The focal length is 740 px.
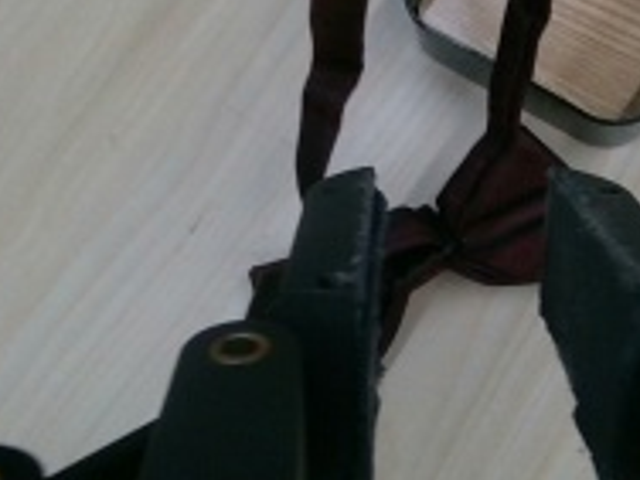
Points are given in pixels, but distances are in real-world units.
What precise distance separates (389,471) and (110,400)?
107mm

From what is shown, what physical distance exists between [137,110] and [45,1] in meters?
0.069

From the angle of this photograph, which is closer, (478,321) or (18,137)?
(478,321)

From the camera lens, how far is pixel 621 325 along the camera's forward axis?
77 millimetres

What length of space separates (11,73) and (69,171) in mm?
54

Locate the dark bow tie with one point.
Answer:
(478, 222)

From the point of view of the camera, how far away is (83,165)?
30.5 centimetres

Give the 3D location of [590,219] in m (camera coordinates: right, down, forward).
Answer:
(0.033, -0.002, 0.088)

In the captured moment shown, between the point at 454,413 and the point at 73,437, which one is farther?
the point at 73,437

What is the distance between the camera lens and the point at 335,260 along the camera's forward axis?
0.084 metres

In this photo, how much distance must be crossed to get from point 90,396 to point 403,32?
181 millimetres

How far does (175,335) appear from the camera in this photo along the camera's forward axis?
0.934ft

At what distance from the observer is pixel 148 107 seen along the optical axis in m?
0.302

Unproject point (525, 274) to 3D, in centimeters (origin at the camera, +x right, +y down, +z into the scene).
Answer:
(7.1, 1.2, 25.0)

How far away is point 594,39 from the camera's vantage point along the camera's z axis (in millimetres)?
252

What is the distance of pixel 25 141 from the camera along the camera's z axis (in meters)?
0.314

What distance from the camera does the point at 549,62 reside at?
255 mm

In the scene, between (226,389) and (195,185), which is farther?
(195,185)
